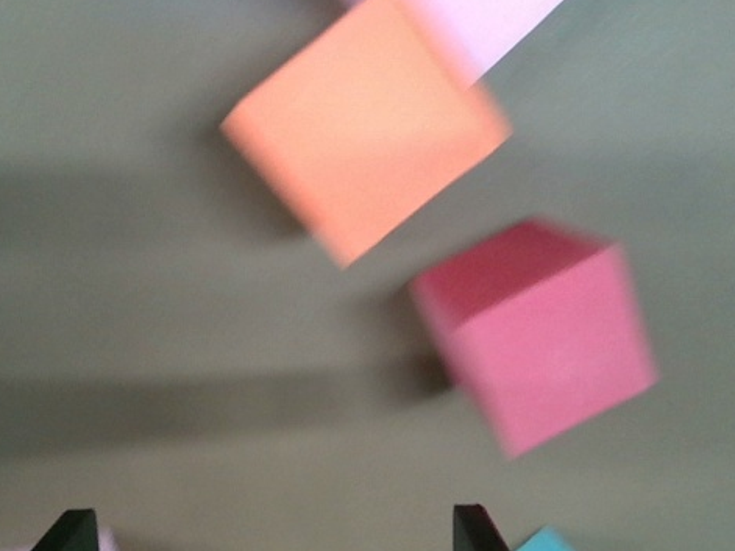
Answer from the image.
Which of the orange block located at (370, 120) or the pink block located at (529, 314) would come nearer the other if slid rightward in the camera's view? The orange block
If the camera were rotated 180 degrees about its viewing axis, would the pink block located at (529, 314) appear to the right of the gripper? No
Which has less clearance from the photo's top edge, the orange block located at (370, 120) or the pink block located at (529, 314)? The orange block
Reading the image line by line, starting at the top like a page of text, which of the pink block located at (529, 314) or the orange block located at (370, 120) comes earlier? The orange block
